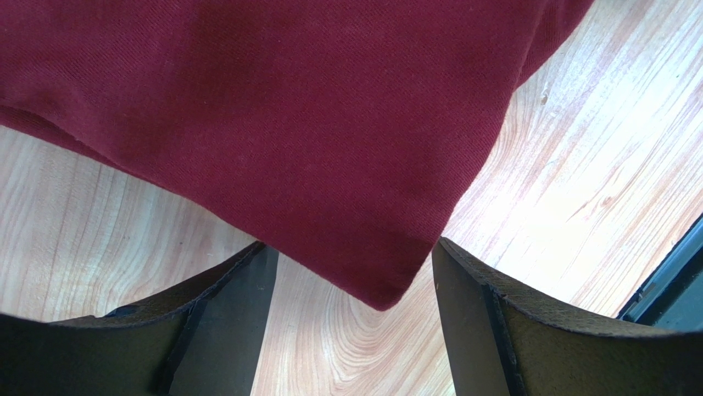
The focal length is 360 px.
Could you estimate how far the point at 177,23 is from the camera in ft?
0.300

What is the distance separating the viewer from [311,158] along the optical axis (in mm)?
111

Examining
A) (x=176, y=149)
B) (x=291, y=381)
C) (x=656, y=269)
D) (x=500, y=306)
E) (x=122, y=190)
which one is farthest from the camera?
(x=656, y=269)

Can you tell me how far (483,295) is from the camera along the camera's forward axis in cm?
8.9

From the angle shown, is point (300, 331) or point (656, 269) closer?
point (300, 331)

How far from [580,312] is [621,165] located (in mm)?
141

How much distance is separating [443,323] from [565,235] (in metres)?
0.106

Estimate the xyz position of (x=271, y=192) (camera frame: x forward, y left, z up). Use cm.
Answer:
(11.4, 2.7, 0.3)

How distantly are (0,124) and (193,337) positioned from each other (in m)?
0.094

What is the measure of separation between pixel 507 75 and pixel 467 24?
0.064 feet

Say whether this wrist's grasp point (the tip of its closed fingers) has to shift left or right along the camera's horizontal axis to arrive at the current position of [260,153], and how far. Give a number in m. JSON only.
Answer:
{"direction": "left", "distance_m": 0.029}

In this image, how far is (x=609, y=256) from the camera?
0.679 ft

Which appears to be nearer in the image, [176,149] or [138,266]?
[176,149]

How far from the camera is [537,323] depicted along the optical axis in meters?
0.064

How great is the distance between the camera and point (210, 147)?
0.107 meters

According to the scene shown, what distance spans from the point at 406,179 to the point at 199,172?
0.065 m

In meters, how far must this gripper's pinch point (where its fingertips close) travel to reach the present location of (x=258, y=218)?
0.047

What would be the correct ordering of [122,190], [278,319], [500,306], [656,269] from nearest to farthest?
[500,306], [122,190], [278,319], [656,269]

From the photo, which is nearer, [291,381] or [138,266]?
[138,266]

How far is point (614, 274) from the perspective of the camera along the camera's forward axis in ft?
0.708

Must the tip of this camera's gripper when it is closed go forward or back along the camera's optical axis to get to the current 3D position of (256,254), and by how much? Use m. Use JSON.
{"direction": "back", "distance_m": 0.030}

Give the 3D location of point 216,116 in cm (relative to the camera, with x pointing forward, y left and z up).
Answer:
(10.3, 4.1, 2.5)

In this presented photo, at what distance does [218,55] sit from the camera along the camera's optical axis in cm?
9.6

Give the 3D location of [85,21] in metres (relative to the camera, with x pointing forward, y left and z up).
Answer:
(0.088, 0.068, 0.045)

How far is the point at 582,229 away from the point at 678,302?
0.403 ft

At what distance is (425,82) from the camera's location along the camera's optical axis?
10.5cm

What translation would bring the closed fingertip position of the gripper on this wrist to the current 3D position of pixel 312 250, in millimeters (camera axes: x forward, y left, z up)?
(-26, 14, 2)
